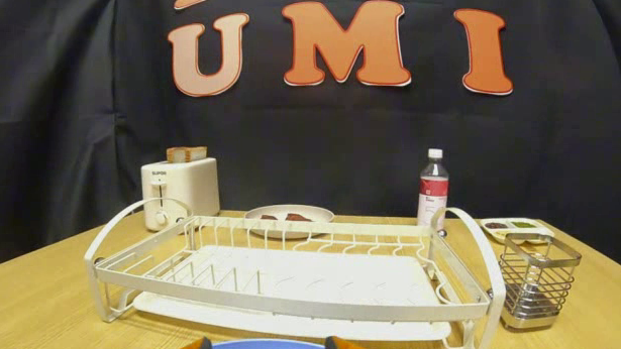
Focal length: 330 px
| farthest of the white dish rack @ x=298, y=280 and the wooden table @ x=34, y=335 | white dish rack |
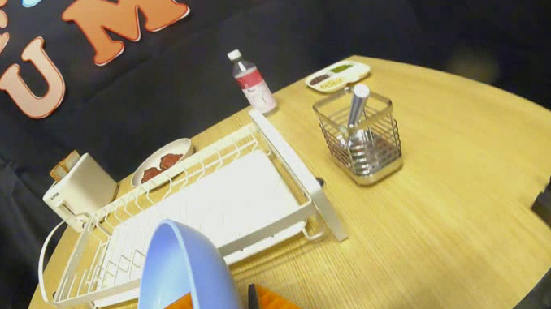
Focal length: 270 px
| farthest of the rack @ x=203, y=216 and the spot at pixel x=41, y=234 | spot at pixel x=41, y=234 |
